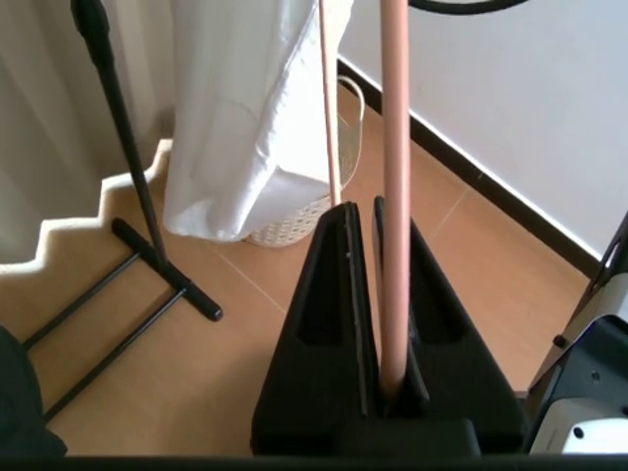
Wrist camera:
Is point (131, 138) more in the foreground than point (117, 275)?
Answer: Yes
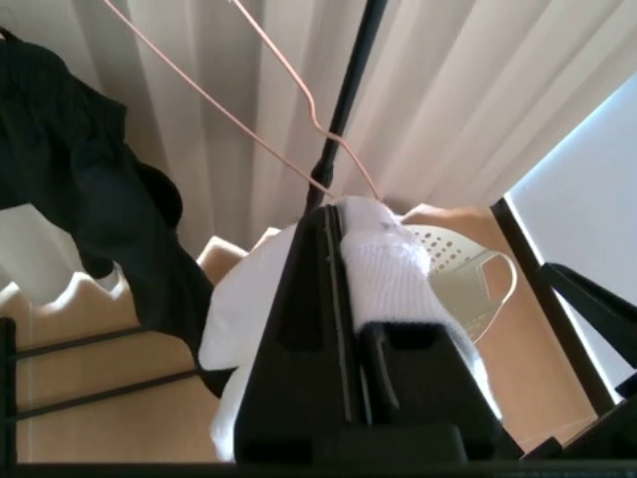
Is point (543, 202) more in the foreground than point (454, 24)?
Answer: No
